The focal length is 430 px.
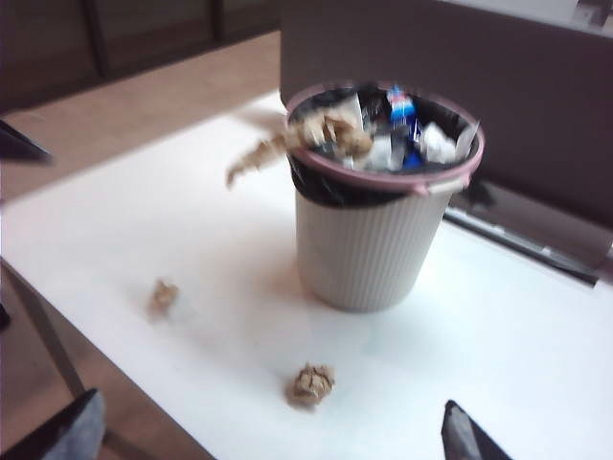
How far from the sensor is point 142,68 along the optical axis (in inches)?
124.98

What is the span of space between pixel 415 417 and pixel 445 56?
0.622 m

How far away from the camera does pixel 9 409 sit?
1.321 meters

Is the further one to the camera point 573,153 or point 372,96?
point 573,153

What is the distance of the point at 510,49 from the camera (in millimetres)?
730

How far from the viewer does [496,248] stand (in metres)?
0.787

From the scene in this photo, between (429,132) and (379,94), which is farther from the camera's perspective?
(379,94)

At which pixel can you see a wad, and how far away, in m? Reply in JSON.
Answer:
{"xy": [311, 384], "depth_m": 0.524}

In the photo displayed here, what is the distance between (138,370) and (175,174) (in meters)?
0.464

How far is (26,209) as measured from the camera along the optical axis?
79.3cm

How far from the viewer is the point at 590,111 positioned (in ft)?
2.304

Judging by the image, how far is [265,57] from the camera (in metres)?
3.544

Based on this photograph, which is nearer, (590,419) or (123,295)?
(590,419)

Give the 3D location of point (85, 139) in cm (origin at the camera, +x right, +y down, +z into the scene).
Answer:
(-122.5, -48.3, 236.9)

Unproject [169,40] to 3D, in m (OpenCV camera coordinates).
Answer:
(-1.070, -1.406, 3.277)

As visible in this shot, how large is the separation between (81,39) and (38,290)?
8.868 ft

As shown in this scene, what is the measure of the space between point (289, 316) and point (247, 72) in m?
2.981

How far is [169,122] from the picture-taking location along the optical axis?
2585 millimetres
